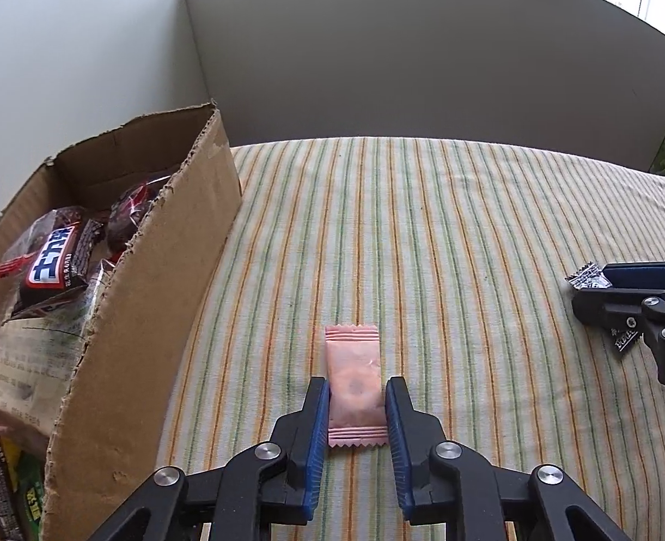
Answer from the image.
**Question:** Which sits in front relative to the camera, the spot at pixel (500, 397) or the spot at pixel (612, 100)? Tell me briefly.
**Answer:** It looks like the spot at pixel (500, 397) is nearer.

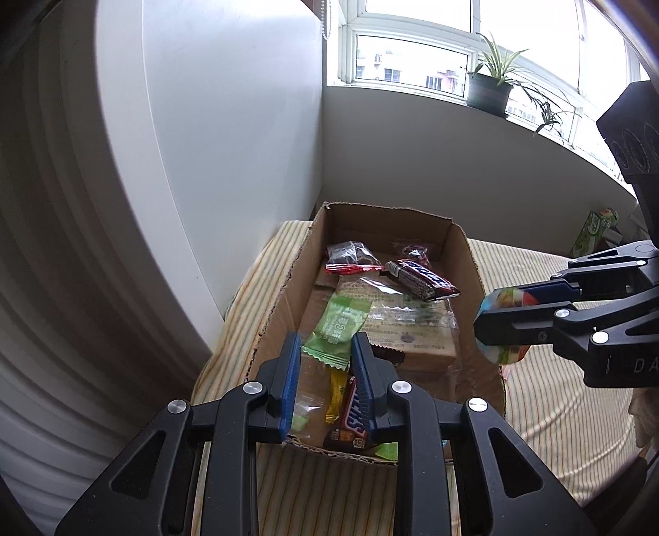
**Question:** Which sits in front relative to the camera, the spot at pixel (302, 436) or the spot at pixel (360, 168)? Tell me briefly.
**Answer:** It looks like the spot at pixel (302, 436) is nearer.

